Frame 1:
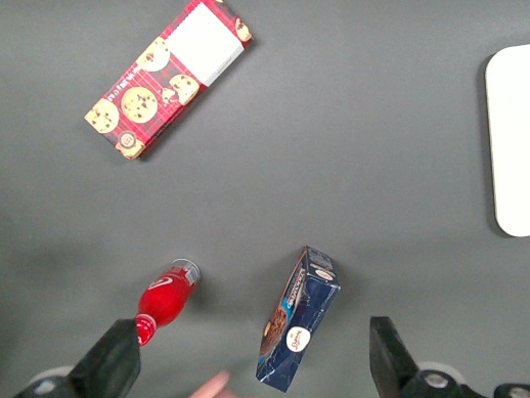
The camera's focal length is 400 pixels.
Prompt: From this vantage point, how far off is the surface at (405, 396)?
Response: 9.7 cm

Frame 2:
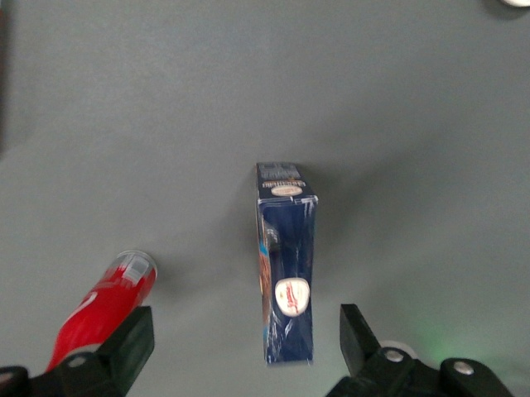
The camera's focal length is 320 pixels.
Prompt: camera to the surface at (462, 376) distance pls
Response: 9.1 cm

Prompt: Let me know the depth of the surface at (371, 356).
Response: 10.5 cm

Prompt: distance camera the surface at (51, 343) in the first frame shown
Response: 64.4 cm

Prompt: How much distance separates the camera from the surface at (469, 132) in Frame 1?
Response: 55.5 cm

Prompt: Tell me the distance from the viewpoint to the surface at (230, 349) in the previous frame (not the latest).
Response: 64.2 cm

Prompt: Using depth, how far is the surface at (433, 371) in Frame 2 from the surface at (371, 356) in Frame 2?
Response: 1.9 cm

